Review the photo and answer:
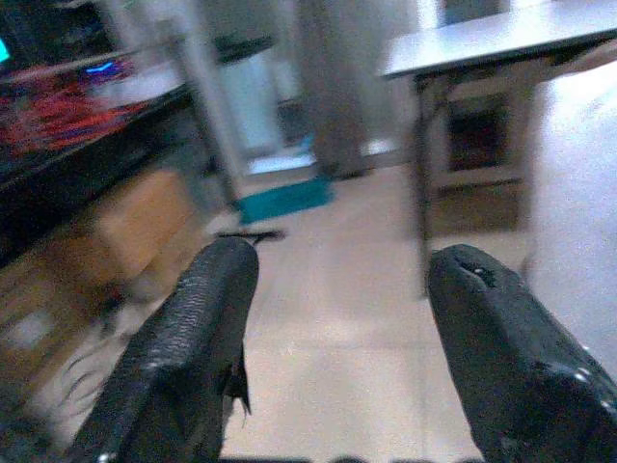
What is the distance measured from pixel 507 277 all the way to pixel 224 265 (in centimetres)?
5.6

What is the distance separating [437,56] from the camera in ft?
3.027

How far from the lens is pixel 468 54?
0.885 metres

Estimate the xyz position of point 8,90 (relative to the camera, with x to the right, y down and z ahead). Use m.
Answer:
(-0.712, -0.327, 0.904)

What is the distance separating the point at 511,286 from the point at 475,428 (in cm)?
3.0

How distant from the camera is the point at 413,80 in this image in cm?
90.3

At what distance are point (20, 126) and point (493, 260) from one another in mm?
1180

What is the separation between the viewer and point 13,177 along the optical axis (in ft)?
3.095

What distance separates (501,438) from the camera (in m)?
0.069

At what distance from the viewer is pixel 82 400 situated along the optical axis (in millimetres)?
1136

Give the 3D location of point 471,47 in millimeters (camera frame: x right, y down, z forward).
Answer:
(371, -432, 923)

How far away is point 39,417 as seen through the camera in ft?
3.189

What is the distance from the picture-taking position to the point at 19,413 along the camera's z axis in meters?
0.930

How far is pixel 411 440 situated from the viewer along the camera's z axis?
2.905 feet

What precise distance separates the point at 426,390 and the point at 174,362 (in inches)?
40.34

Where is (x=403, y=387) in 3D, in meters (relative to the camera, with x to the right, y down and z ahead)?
(0.223, 0.391, 0.982)
